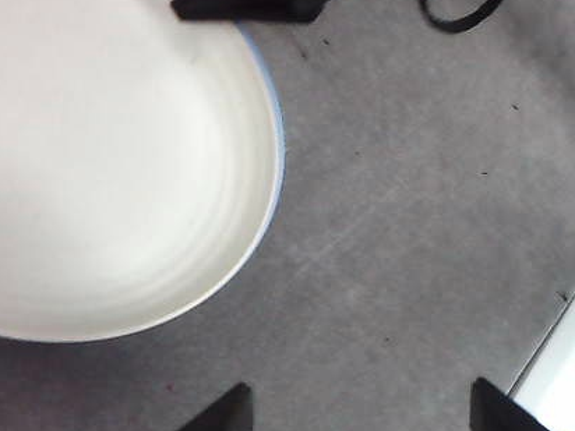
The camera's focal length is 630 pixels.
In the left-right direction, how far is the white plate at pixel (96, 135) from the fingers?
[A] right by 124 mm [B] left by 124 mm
B
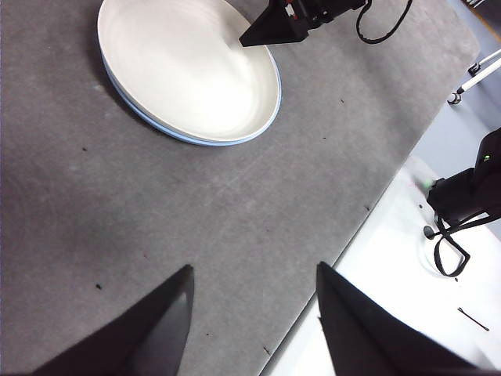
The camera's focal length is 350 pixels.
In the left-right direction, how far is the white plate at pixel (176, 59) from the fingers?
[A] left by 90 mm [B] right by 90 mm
A
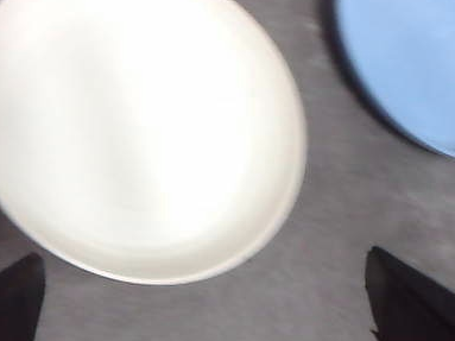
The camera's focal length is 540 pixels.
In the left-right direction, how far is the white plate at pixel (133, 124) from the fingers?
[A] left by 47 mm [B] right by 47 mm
A
